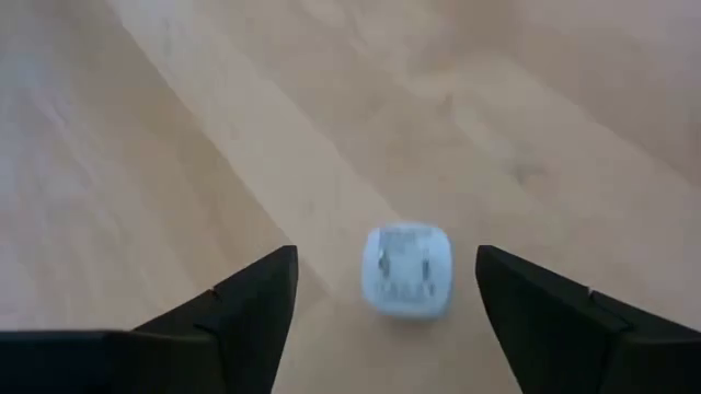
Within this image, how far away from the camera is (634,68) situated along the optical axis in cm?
16.6

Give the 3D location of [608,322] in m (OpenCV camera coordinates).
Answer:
(0.044, 0.021, 0.061)

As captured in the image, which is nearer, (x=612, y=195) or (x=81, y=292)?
(x=612, y=195)

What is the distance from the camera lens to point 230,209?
0.179m

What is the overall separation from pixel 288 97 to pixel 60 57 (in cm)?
18.9

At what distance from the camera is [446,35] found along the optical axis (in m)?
0.195

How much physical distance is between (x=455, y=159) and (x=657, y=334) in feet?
0.383

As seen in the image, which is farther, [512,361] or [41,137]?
[41,137]

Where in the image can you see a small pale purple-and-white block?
[408,271]

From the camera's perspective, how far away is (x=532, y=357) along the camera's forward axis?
3.06 inches

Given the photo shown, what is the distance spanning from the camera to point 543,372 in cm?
7.5

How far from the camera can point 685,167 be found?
0.145 meters

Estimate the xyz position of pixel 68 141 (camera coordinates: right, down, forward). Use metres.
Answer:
(-0.177, -0.037, 0.220)

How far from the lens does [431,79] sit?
0.611 ft

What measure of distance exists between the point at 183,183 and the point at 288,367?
11.1cm

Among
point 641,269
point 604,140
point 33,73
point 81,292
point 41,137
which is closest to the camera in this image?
point 641,269

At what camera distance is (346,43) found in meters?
0.207

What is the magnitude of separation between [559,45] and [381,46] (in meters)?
0.091
